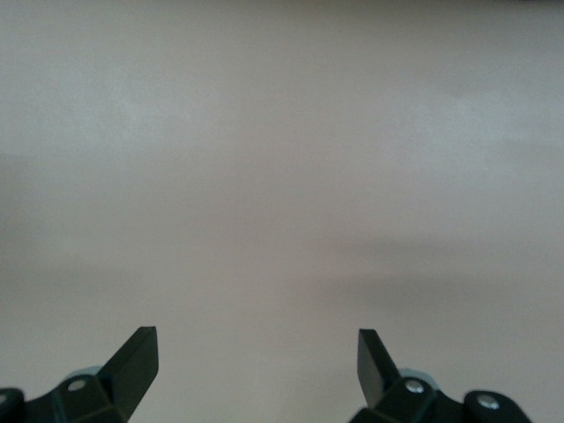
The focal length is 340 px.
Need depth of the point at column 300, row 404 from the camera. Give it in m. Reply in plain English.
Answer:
The point at column 300, row 404 sits 0.629 meters from the camera.
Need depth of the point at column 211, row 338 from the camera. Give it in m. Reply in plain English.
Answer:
The point at column 211, row 338 sits 0.602 meters from the camera.
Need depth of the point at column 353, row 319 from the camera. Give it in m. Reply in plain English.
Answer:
The point at column 353, row 319 sits 0.610 meters from the camera.
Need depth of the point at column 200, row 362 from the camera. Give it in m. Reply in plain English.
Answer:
The point at column 200, row 362 sits 0.607 meters from the camera.
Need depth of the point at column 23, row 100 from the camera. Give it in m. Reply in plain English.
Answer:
The point at column 23, row 100 sits 0.529 meters from the camera.
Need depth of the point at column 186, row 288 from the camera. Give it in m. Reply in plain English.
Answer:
The point at column 186, row 288 sits 0.586 meters from the camera.
